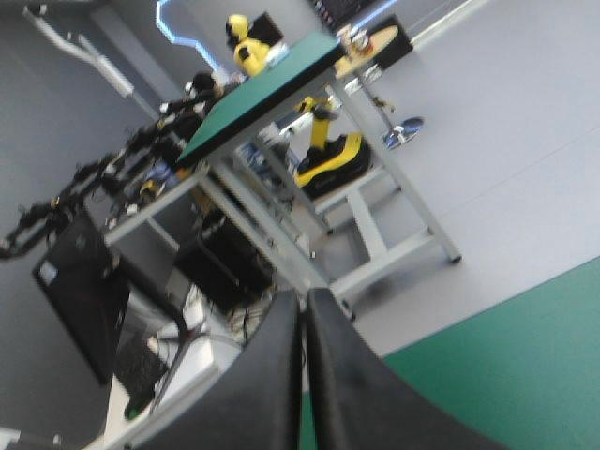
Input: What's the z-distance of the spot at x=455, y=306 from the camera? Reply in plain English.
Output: By my estimate, the spot at x=455, y=306 is 1.41 meters from the camera.
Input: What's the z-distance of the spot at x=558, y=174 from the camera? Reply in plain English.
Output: By my estimate, the spot at x=558, y=174 is 1.60 meters from the camera.
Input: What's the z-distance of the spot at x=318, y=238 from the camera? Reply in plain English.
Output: By my estimate, the spot at x=318, y=238 is 2.41 meters from the camera.
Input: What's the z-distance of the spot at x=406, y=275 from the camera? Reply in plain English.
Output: By my estimate, the spot at x=406, y=275 is 1.65 meters from the camera.
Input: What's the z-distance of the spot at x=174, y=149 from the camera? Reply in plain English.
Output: By my estimate, the spot at x=174, y=149 is 1.98 meters from the camera.
